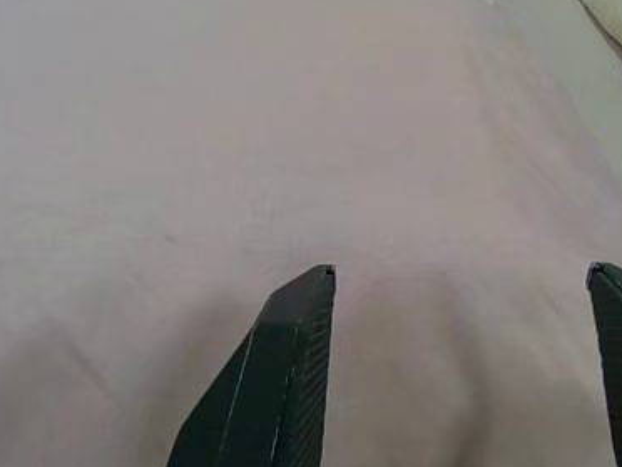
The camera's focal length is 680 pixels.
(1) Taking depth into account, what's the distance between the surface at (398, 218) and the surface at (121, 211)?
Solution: 65 mm
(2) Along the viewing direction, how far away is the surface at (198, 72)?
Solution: 193 mm
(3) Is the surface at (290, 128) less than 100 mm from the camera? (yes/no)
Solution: no
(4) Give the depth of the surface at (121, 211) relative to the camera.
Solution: 156 mm
